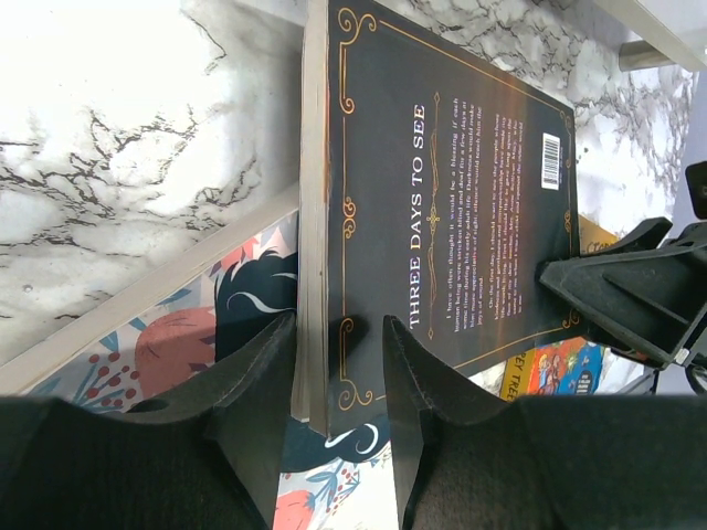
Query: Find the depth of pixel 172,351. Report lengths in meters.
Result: 0.124 m.
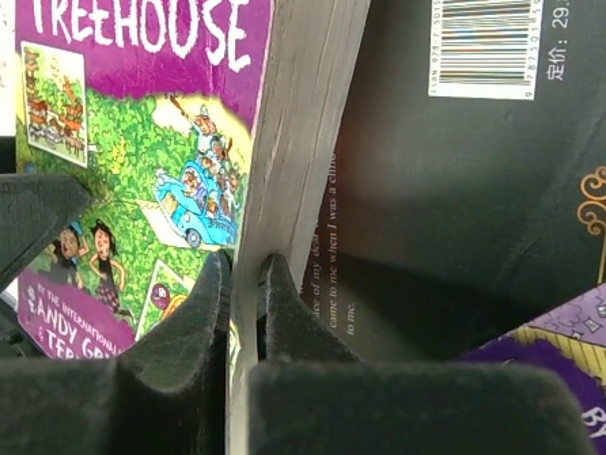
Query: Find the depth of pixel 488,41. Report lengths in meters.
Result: 0.141 m.
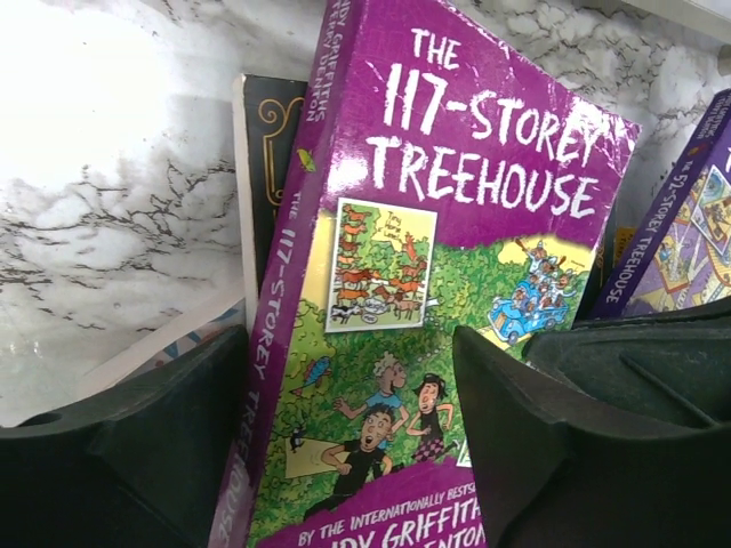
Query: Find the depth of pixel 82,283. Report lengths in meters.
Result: 0.143 m.
